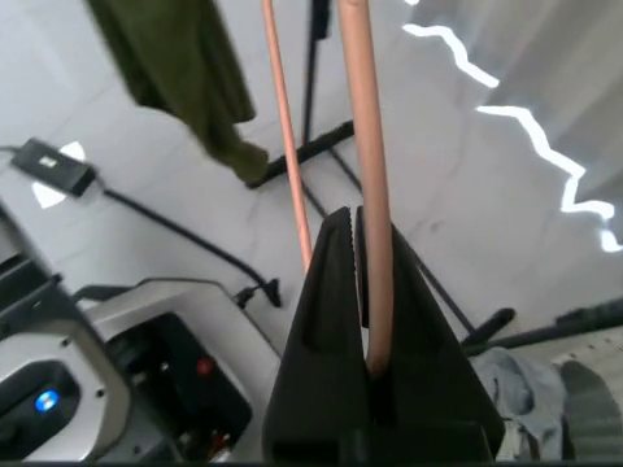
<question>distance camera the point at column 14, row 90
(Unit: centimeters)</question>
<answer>Its depth is about 128.1 cm.</answer>
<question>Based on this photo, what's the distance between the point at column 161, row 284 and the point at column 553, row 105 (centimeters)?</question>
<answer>Around 122.3 cm, point to point.</answer>
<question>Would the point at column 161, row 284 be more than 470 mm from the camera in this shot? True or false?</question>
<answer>true</answer>
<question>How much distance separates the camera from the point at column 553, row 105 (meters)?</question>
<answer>Roughly 1.260 m.</answer>
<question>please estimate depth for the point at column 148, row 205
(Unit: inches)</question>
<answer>Maybe 47.6 in.</answer>
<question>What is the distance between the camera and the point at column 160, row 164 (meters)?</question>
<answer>Roughly 1.264 m from the viewpoint.</answer>
